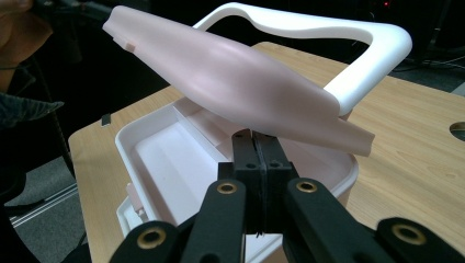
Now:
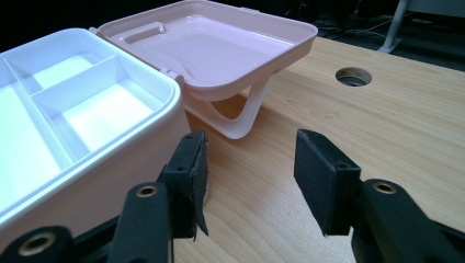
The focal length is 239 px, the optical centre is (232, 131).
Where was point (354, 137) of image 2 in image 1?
out of view
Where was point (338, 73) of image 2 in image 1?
[451, 127]
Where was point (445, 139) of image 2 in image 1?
out of view
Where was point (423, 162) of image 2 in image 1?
out of view
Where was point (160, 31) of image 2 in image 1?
hidden
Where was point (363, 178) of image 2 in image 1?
out of view
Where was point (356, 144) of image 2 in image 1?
out of view
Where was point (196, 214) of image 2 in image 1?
on the gripper
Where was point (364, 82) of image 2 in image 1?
out of view
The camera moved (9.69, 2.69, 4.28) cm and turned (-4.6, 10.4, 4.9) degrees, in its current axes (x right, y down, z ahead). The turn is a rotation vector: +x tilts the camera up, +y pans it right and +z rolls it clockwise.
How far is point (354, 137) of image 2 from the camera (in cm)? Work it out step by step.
Match in image 1: out of view, so can't triangulate
Estimated depth ≈ 28.0 cm
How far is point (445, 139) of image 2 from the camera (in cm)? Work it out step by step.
Match in image 1: out of view, so can't triangulate
Estimated depth ≈ 26.1 cm
